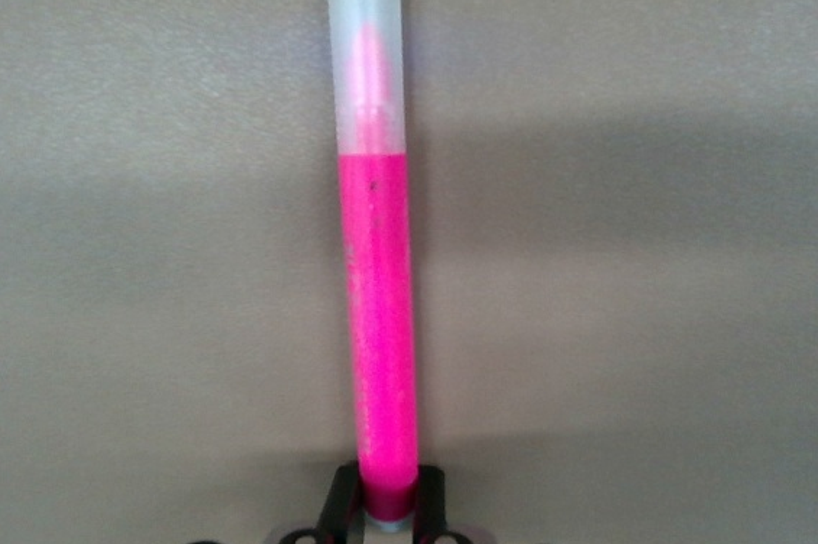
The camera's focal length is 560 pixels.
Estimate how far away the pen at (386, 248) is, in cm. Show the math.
True size ≈ 1.5 cm
Edge pixels: (345, 251), (410, 247)
Size in pixels = √((410 - 345)² + (251 - 247)²) = 65 px
Distance from the camera = focal length × true size / size in pixels = 560 × 1.5 / 65 = 12.9 cm
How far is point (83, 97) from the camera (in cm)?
13.3
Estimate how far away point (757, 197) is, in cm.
13.4
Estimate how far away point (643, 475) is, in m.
0.157
